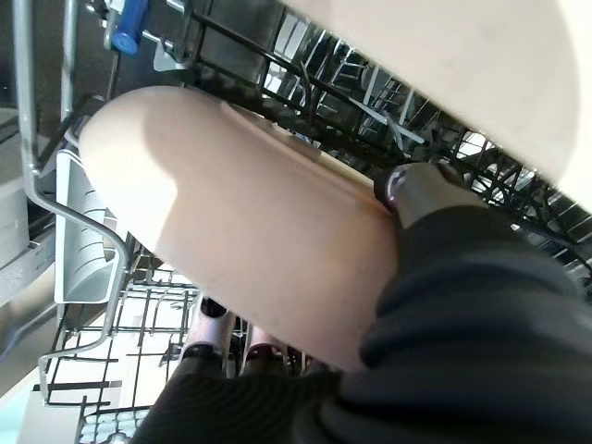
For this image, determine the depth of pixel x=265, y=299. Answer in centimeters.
7.9
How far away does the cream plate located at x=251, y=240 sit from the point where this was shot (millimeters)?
79
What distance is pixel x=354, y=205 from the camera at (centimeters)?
8.7
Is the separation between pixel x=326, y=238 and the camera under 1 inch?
no
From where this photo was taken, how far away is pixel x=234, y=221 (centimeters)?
8.0
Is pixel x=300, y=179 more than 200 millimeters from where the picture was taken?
no
